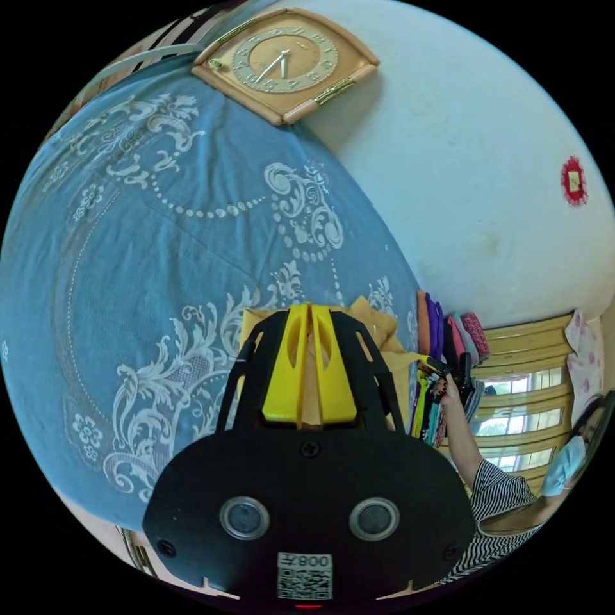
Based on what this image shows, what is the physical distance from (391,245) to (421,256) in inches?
17.84

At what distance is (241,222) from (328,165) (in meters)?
0.68

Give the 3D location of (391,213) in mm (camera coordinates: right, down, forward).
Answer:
(585, -715, 1091)

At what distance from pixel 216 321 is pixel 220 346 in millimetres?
53

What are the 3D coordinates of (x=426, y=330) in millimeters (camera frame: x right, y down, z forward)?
(1051, 149, 1410)

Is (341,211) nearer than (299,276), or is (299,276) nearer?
(299,276)

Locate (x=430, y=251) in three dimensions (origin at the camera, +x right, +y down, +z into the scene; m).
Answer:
(1.051, -0.538, 1.302)

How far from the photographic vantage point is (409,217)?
1082mm

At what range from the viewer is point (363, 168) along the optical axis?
858 mm

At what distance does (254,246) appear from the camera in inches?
17.20

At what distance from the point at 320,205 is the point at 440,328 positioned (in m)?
1.66

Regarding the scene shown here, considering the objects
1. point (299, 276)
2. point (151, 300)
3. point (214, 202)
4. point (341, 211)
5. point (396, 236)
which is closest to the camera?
point (151, 300)

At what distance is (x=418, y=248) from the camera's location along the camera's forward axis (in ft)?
4.30

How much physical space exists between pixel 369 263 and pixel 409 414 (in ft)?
3.98

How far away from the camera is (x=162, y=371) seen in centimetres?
26.1

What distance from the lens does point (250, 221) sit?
43.3 cm

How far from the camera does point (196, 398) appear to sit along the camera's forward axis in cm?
29.7

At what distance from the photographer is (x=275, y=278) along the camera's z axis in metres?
0.48

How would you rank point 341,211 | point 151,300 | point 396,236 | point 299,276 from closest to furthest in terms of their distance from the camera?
1. point 151,300
2. point 299,276
3. point 341,211
4. point 396,236

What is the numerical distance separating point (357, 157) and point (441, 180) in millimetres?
557

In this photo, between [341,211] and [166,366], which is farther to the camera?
[341,211]

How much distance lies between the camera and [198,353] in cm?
31.8

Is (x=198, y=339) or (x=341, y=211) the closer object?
(x=198, y=339)
